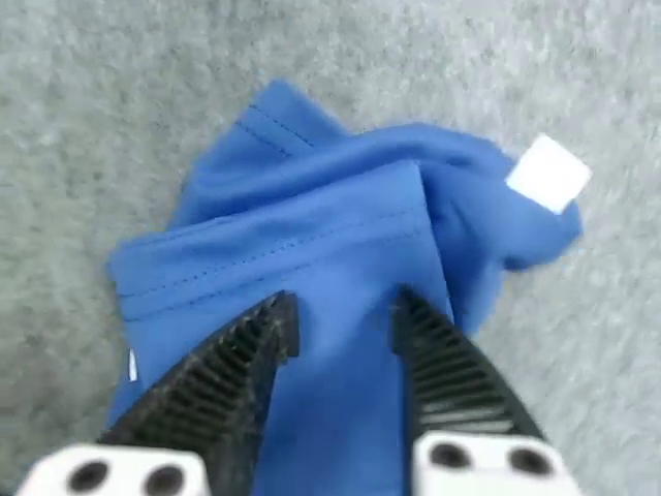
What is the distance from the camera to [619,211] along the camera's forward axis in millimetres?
174

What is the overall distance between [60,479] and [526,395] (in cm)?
16.8

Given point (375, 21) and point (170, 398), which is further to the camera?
point (375, 21)

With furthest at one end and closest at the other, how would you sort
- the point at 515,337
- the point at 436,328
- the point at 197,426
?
1. the point at 515,337
2. the point at 436,328
3. the point at 197,426

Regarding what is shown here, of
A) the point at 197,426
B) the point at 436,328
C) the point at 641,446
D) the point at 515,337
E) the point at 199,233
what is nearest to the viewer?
the point at 197,426

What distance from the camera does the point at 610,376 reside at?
193 millimetres

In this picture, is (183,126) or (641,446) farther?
(641,446)

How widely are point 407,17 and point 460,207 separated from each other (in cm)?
6.0

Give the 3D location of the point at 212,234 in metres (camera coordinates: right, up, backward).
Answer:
(-0.032, 0.002, -0.132)

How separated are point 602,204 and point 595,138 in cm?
2.4

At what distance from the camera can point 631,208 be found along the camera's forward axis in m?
0.175

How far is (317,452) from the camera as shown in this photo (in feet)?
0.465

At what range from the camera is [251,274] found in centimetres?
13.6

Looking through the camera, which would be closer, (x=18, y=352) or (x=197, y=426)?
(x=197, y=426)

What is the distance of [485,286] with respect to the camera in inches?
5.47

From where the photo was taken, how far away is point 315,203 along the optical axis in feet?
0.440

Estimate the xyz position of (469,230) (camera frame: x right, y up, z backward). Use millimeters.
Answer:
(42, 3, -136)

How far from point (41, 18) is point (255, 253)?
8.4cm

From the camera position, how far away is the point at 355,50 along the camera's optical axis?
0.462ft

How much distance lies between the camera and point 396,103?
0.483ft

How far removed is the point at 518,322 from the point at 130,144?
147mm

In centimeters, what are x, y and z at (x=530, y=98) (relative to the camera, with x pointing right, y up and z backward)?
(6.8, 4.8, -15.6)

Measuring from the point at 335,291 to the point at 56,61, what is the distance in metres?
0.099
